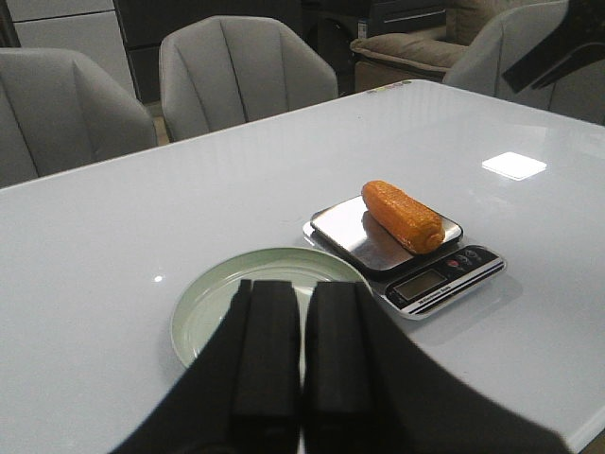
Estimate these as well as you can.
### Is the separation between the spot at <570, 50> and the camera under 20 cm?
no

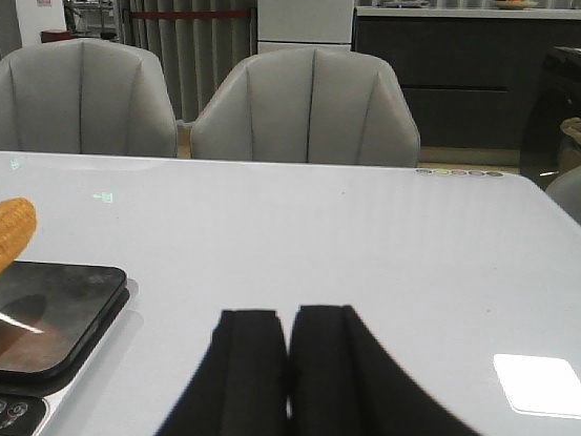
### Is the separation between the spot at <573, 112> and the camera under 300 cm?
yes

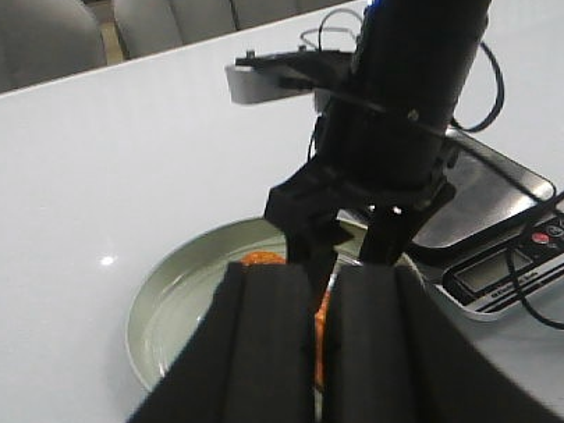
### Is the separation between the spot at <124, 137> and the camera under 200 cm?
yes

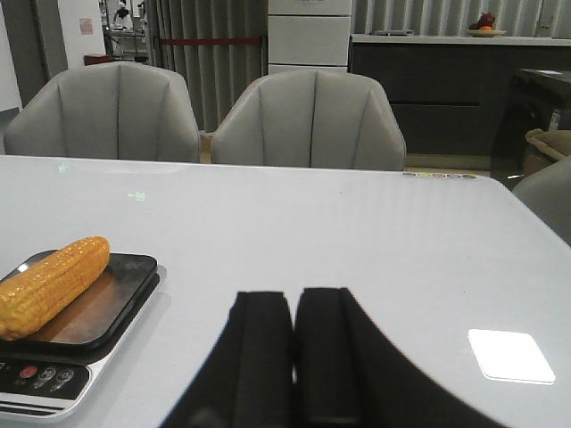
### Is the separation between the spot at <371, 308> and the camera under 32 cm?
no

